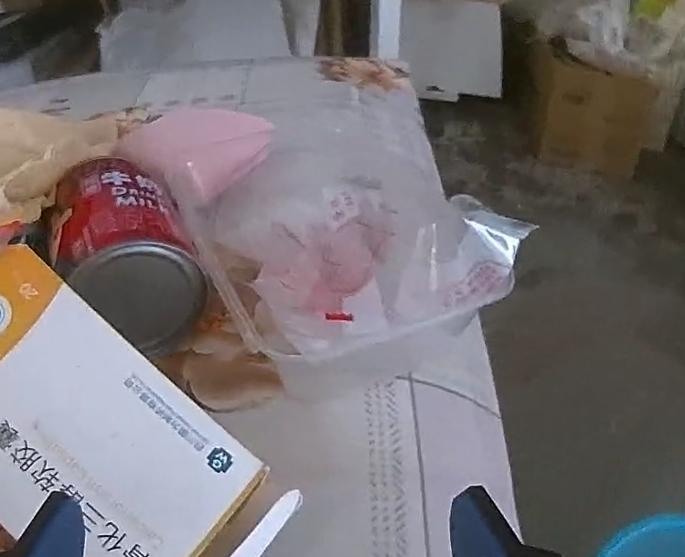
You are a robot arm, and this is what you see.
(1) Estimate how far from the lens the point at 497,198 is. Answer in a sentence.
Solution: The camera sees the point at 497,198 at a depth of 1191 millimeters.
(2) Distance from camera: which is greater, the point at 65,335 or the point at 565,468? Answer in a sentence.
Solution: Comparing the point at 565,468 and the point at 65,335, the more distant object is the point at 565,468.
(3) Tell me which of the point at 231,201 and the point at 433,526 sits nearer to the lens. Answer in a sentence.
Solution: Between the point at 231,201 and the point at 433,526, the one closer to the camera is the point at 433,526.
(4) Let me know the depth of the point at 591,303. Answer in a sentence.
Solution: From the lens, the point at 591,303 is about 963 millimeters away.
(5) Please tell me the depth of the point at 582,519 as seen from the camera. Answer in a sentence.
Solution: From the lens, the point at 582,519 is about 650 millimeters away.
